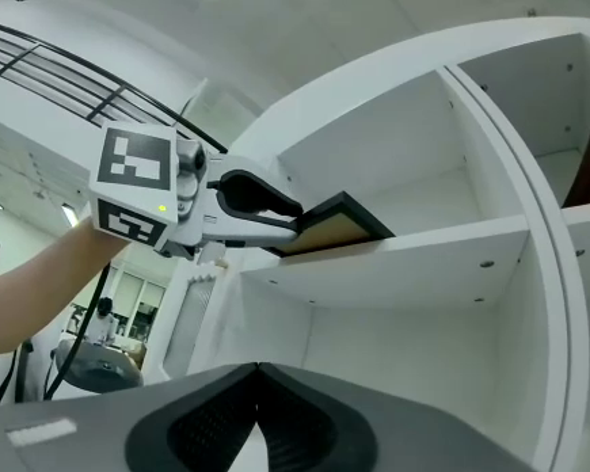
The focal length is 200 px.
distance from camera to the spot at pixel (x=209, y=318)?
~0.339 m

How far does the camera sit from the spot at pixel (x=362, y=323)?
~0.411 m

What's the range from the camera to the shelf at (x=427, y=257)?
~0.200 m

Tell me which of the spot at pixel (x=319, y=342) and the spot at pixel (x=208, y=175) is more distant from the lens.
the spot at pixel (x=319, y=342)

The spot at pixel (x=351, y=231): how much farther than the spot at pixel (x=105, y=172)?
~0.115 m

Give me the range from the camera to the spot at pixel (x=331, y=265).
~0.266 m

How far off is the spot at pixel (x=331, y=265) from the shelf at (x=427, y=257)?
~0.114 m

